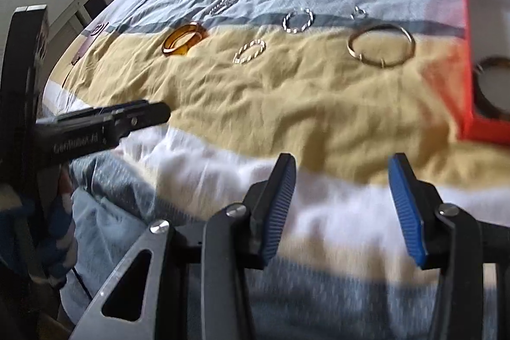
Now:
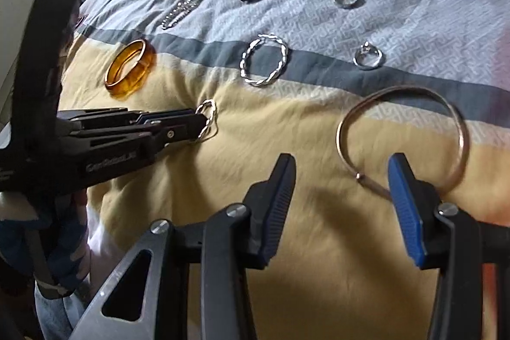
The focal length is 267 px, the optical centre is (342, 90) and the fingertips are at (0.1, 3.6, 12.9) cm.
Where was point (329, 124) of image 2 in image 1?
[342, 41]
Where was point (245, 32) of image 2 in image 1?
[283, 9]
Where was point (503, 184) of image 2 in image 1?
[435, 55]
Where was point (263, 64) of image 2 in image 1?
[297, 22]
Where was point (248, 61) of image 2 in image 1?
[287, 22]
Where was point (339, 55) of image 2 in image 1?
[342, 15]
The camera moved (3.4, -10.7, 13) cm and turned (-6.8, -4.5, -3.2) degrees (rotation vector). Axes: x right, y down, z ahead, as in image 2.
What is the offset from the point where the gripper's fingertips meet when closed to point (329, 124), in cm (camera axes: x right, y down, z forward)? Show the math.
Match in image 1: (342, 41)
Lens distortion: small
Corrected for the turn = (342, 41) rotated by (6.8, 4.5, 3.2) degrees = (367, 8)
Shift in y = 8 - 124 = -116 px
Pixels from centre = 8 - 90 = -82 px
Depth = (focal length × move down - pixels from centre × move ahead) / shift = (267 × (-10.7) - (-82) × 13) / (-116) = (-2856.9 - (-1066)) / (-116) = -1790.9 / (-116) = 15.4 cm
Right of the camera = (x - centre x) × depth / focal length = (329 - 342) × 15.4 / 267 = -0.7 cm
Down from the camera = (y - centre y) × depth / focal length = (124 - 90) × 15.4 / 267 = 2.0 cm
Offset = (right, down, depth) - fingertips = (-0.7, 2.0, 15.4) - (0.1, 3.6, 12.9) = (-0.8, -1.6, 2.5) cm
If I closed now, would that point be between the fingertips? no
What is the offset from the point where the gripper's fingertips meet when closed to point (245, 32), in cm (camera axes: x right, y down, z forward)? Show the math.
Match in image 1: (283, 9)
Lens distortion: small
Corrected for the turn = (283, 9) rotated by (6.8, 4.5, 3.2) degrees = (308, -28)
Shift in x = 308 - 245 = 63 px
Pixels from centre = 308 - 342 = -34 px
Depth = (focal length × move right - pixels from centre × move ahead) / shift = (267 × 3.4 - (-34) × 13) / 63 = (907.8 - (-442)) / 63 = 1349.8 / 63 = 21.4 cm
Right of the camera ≈ -8.3 cm
Down from the camera ≈ -4.9 cm
Offset = (right, down, depth) - fingertips = (-8.3, -4.9, 21.4) - (0.1, 3.6, 12.9) = (-8.4, -8.5, 8.5) cm
If I closed now, would that point be between the fingertips? no
